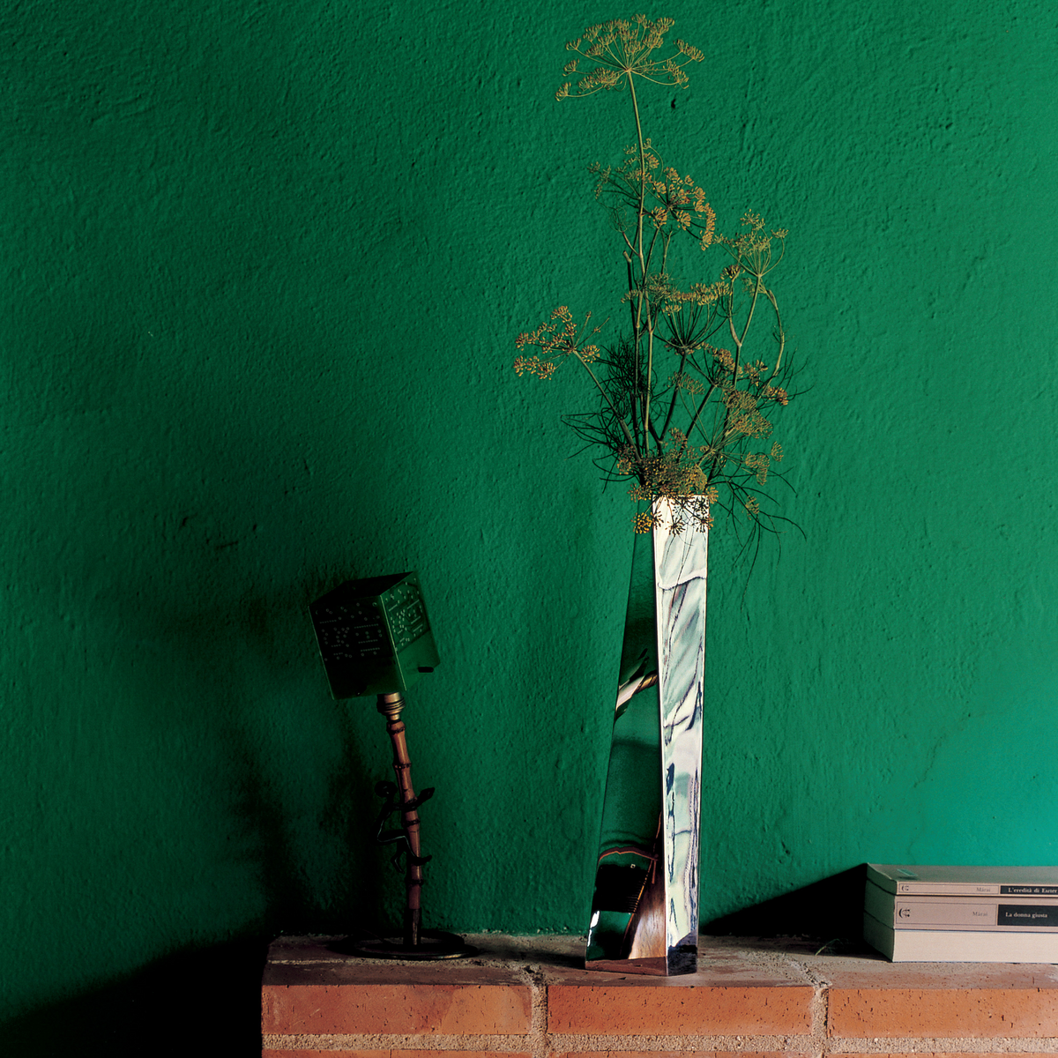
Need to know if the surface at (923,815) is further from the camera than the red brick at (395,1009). yep
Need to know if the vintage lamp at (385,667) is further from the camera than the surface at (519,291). nope
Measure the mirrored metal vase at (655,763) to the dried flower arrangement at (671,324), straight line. 0.42 m
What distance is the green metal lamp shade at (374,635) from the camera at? 1.15 m
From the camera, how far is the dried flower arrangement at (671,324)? 1.26 m
